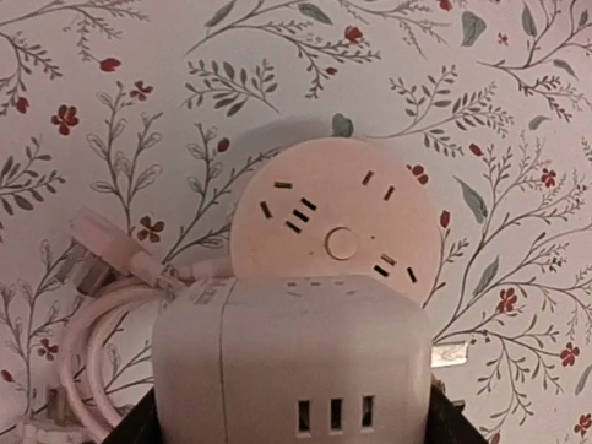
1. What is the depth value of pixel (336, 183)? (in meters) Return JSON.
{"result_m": 0.191}
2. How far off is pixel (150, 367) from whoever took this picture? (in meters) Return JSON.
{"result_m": 0.197}
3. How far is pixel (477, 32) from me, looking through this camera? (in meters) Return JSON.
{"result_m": 0.248}
